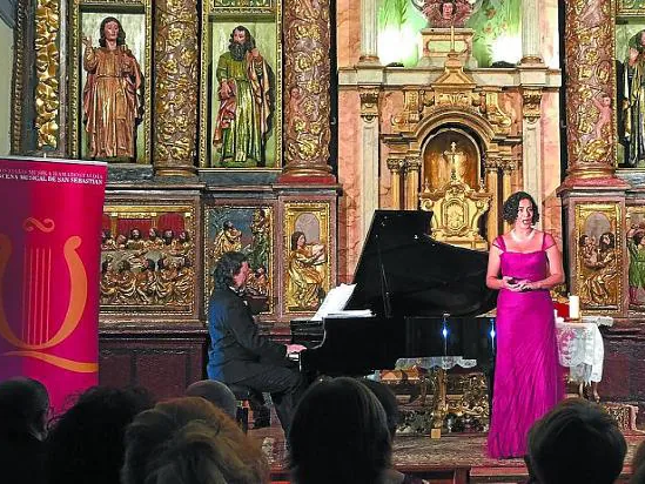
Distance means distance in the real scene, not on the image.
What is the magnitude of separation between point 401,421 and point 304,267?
260 cm

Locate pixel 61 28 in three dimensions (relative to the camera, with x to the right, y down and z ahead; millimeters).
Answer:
(-3042, -2487, 12879)

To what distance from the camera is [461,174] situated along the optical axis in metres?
13.2

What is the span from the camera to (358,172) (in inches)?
520

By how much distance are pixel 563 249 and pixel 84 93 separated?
5917 mm

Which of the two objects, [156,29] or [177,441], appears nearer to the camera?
[177,441]

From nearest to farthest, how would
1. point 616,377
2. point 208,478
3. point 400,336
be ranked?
point 208,478 → point 400,336 → point 616,377

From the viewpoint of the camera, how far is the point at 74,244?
8087 mm

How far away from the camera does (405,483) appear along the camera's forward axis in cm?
307

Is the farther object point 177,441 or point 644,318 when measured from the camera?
point 644,318

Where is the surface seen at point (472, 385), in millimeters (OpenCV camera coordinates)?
(1621, 1552, 11920)

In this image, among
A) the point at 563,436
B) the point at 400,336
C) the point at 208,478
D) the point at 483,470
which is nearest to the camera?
the point at 208,478

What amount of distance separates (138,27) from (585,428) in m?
11.2

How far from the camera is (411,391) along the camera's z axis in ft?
40.4

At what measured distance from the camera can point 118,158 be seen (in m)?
12.9

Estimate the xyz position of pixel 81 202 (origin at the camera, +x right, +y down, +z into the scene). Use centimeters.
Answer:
(-178, -29, 815)

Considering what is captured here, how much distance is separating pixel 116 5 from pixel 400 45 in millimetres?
3448

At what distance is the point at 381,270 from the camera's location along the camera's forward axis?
9119 millimetres

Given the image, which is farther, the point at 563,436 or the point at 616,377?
the point at 616,377

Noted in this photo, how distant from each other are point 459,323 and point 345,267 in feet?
13.5

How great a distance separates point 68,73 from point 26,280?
5538 millimetres

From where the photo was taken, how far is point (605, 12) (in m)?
13.1

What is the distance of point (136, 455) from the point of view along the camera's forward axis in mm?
2504
